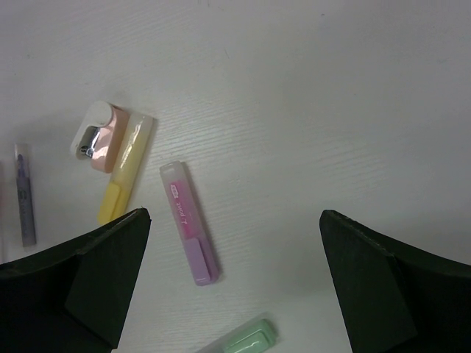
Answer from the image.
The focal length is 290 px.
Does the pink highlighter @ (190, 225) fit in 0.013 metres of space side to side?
No.
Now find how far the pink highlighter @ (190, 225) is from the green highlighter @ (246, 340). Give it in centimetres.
Somewhere around 11 centimetres.
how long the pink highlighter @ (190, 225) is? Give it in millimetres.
Estimated 115 millimetres.
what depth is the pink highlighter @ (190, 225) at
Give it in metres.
The camera is 0.26 metres from the pink highlighter @ (190, 225).
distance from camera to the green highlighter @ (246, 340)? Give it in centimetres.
Roughly 25 centimetres from the viewpoint.
